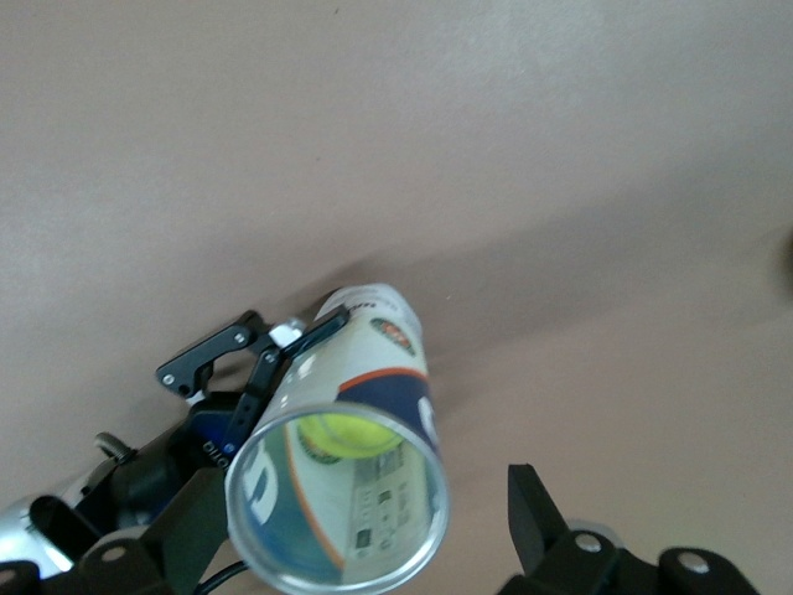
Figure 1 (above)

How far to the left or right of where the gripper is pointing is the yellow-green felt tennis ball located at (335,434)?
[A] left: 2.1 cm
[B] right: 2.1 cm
[A]

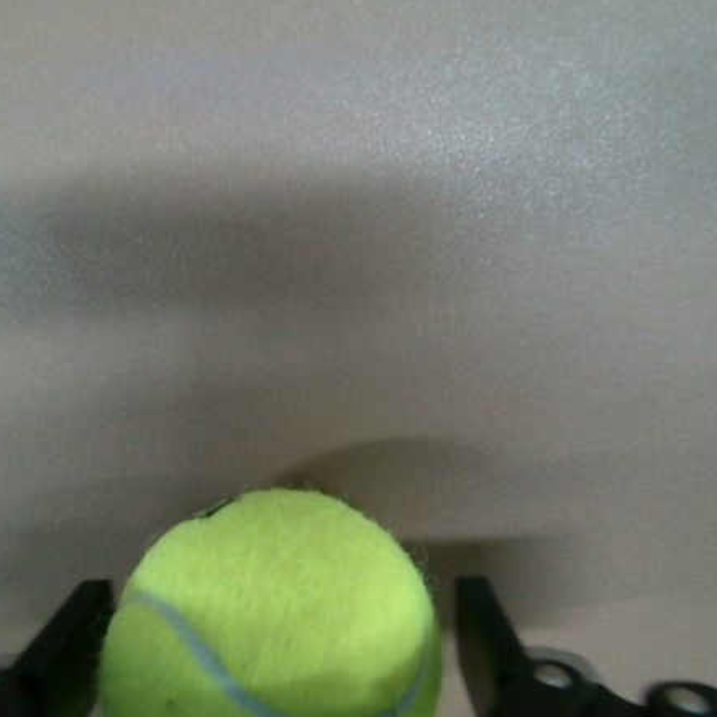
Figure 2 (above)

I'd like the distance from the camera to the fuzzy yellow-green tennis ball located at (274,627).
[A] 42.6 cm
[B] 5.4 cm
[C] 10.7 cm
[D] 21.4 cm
[C]

